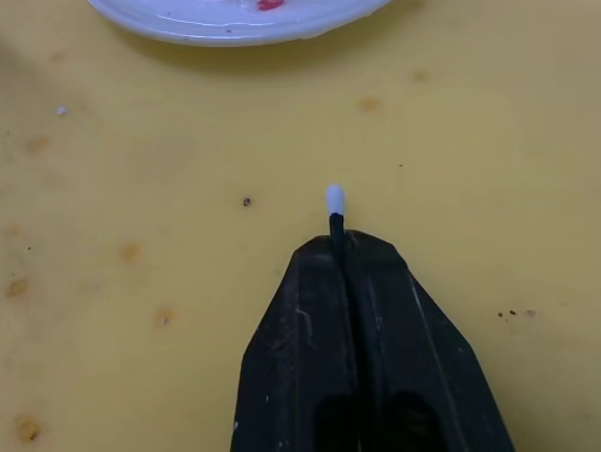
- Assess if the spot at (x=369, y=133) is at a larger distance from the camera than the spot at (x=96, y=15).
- No
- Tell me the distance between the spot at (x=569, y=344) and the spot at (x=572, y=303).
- 9 mm
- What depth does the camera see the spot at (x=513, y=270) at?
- 102 mm
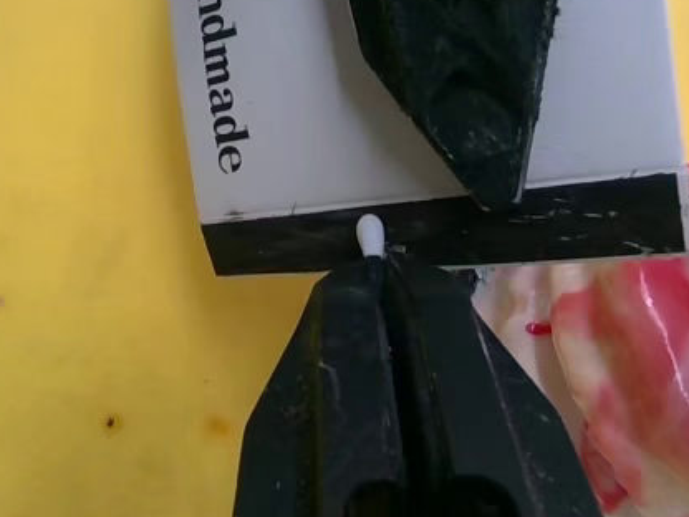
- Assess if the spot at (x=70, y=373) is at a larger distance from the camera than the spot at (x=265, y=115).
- Yes
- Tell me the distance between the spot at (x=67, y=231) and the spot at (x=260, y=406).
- 96 mm
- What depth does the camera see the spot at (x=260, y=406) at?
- 69 mm
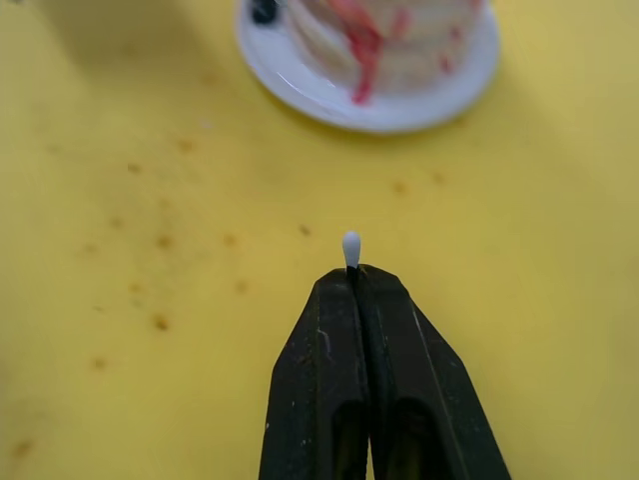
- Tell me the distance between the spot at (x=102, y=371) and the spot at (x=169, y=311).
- 28 mm
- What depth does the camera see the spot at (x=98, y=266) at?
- 144 mm
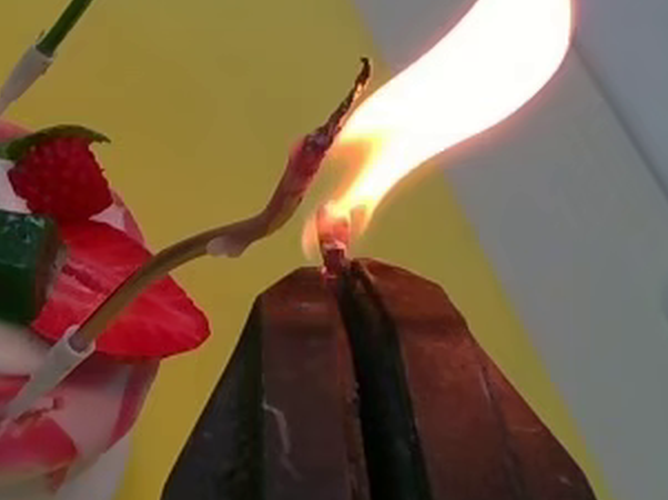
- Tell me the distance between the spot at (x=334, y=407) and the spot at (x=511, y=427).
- 14 mm
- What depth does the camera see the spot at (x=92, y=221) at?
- 164 mm
